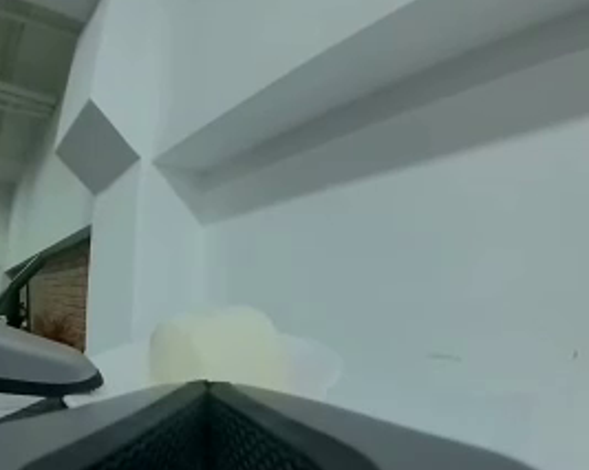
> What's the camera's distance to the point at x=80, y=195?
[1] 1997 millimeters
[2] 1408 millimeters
2
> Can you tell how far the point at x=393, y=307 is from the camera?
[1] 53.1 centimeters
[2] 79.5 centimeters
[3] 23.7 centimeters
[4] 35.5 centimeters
1
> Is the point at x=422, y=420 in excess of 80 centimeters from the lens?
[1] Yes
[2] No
2
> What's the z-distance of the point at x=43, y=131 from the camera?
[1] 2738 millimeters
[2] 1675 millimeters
1
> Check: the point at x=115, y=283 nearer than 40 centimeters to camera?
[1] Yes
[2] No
2
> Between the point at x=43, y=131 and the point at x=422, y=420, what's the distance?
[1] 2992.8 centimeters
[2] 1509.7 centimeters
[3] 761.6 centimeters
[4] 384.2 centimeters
4
